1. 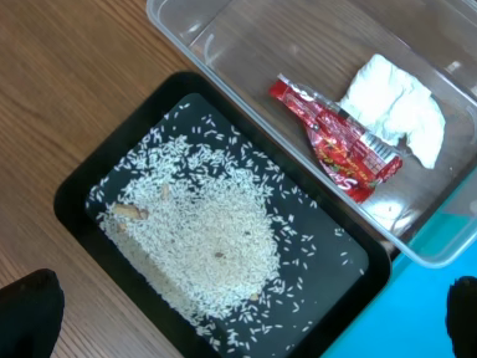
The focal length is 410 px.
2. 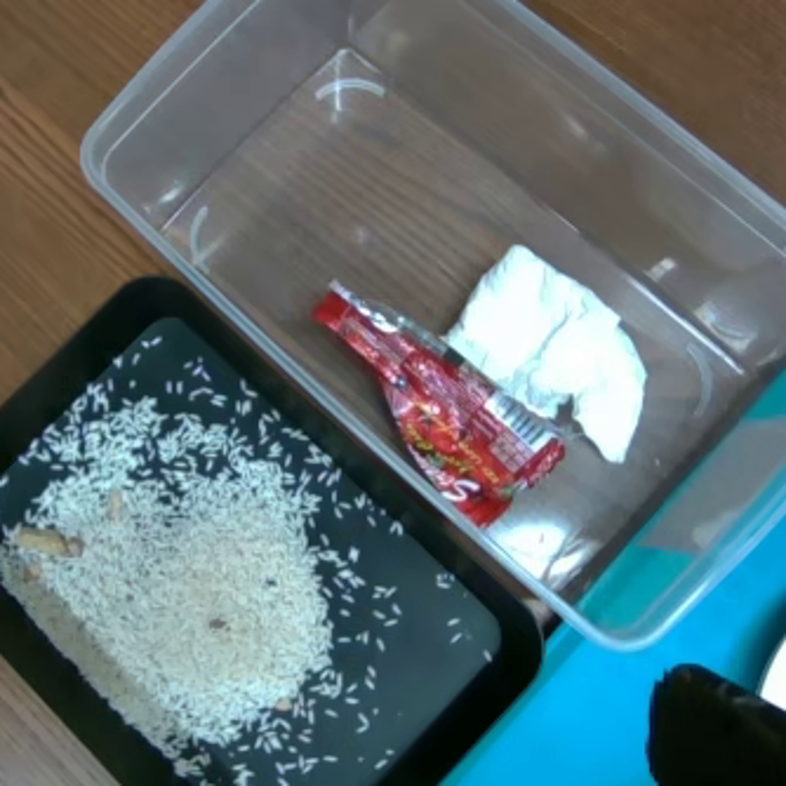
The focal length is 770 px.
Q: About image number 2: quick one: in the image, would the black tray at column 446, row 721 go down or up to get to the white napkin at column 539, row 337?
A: Up
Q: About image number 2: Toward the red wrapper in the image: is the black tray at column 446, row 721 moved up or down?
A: Up
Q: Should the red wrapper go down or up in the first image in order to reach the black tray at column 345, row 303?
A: Down
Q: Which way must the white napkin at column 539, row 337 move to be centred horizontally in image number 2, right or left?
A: Left
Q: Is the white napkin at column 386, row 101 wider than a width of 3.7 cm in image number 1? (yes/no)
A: Yes
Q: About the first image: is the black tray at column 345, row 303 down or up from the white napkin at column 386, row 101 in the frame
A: Down
